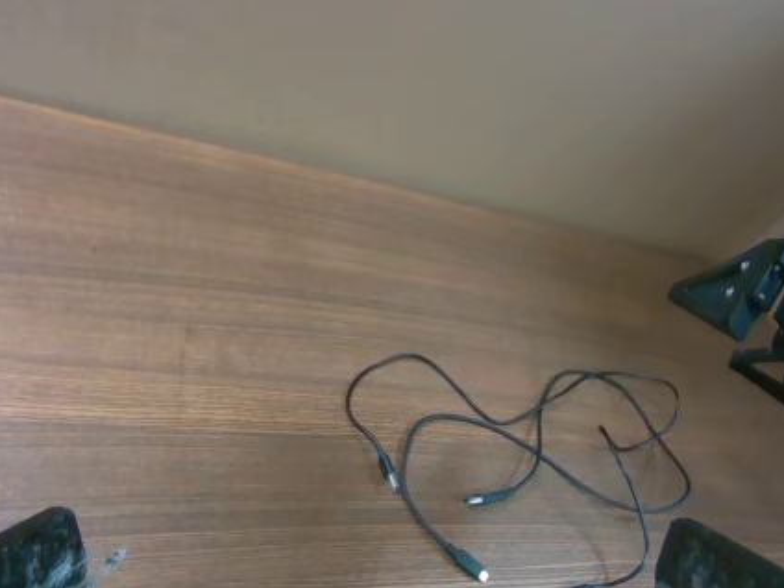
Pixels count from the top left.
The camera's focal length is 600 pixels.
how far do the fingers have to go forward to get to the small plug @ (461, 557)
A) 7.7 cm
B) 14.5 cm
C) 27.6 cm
C)
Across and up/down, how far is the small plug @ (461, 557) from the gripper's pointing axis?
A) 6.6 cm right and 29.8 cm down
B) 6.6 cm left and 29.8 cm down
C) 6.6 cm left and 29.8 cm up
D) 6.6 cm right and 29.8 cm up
A)
